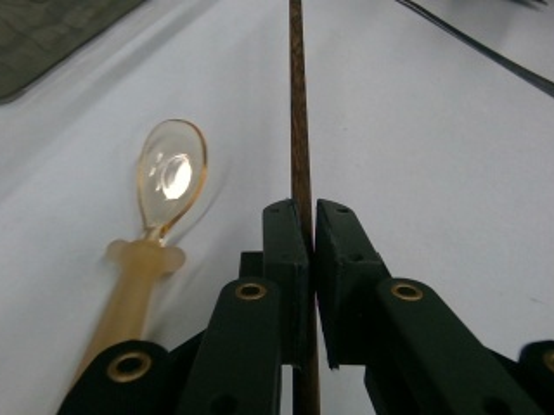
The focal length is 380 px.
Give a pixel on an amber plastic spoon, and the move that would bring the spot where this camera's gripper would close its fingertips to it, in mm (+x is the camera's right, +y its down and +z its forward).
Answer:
[168, 173], offset (-54, -22, 44)

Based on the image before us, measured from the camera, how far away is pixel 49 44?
0.549 feet

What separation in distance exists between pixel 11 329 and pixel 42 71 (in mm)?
116

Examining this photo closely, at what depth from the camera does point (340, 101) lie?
19.2 centimetres

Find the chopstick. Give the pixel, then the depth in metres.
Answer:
(298, 130), 0.119 metres

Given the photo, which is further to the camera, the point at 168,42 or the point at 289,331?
the point at 168,42

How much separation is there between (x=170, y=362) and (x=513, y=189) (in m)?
0.178

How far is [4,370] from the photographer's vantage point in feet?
0.376

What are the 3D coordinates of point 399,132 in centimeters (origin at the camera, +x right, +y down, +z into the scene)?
(6.0, -3.7, 18.6)

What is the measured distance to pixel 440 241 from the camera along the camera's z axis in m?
0.158

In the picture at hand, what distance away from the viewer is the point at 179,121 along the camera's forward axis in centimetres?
17.2

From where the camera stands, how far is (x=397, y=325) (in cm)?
6.2

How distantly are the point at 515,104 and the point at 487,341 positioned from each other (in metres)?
0.137

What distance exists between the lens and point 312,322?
85 mm

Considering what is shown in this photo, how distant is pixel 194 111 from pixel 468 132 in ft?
0.451

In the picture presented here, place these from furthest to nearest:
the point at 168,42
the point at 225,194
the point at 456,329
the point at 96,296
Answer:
the point at 168,42 → the point at 225,194 → the point at 96,296 → the point at 456,329

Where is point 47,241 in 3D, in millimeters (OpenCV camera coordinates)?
(-85, 12, 137)

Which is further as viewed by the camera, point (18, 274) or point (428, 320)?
point (18, 274)

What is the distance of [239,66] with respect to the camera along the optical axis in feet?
0.642
